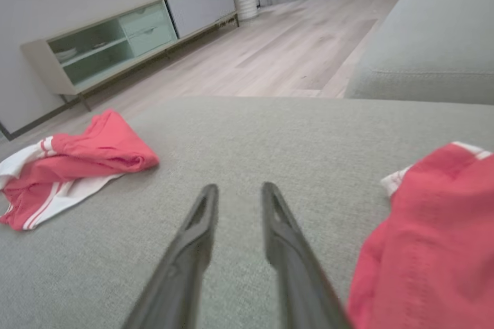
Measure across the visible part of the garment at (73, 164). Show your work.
Real size ≈ 19.0 cm
Edges: (8, 199), (135, 133)
Size in the image = √((135 - 8)² + (199 - 133)²) = 143 px
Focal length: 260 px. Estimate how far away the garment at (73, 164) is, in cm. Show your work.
Depth = focal length · real size / size in the image = 260 · 19.0 / 143 = 34.5 cm
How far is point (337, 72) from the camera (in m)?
1.35
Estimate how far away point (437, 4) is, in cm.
62.3
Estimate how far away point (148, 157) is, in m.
0.29
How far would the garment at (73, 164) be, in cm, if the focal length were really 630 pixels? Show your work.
Depth = focal length · real size / size in the image = 630 · 19.0 / 143 = 83.7 cm
